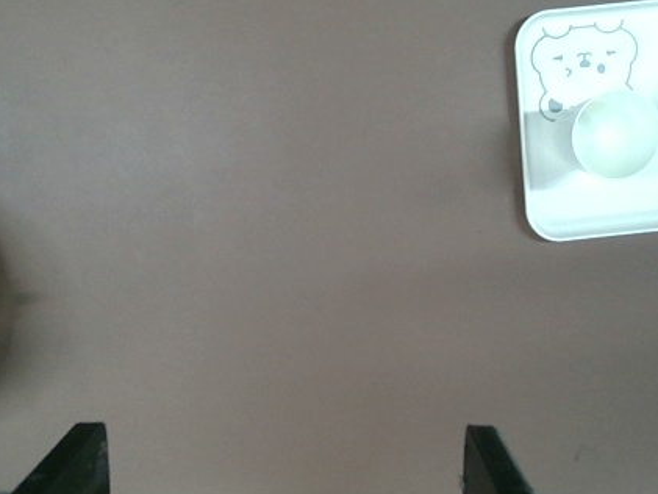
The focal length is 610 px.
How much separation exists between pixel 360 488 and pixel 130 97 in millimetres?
462

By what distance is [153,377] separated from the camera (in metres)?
0.62

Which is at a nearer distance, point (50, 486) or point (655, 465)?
point (50, 486)

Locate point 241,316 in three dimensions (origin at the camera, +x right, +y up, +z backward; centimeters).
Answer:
(-8.9, -7.0, -61.5)

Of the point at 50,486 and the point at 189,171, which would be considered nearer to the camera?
the point at 50,486

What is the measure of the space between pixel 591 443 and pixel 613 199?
254mm

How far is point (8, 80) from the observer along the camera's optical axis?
58.0 cm

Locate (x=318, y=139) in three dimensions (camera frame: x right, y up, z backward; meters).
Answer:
(-0.011, 0.105, -0.590)

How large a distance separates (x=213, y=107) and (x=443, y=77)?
0.23 metres

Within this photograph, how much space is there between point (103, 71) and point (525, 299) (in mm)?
474

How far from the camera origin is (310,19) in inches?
22.56

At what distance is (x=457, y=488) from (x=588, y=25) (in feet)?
1.59

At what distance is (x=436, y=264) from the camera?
0.61m

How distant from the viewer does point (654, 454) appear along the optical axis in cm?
63.8

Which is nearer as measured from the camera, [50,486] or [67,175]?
[50,486]

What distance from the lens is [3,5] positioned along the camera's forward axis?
570 mm

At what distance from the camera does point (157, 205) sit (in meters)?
0.60

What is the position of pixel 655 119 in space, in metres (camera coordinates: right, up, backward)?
(0.302, 0.118, -0.555)

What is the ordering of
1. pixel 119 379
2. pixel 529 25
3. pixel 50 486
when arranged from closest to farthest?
pixel 50 486 < pixel 529 25 < pixel 119 379

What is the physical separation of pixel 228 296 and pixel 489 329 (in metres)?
0.27

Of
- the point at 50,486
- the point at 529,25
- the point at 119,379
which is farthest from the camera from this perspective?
the point at 119,379

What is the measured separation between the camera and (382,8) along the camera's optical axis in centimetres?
57.2

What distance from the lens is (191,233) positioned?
0.60 meters
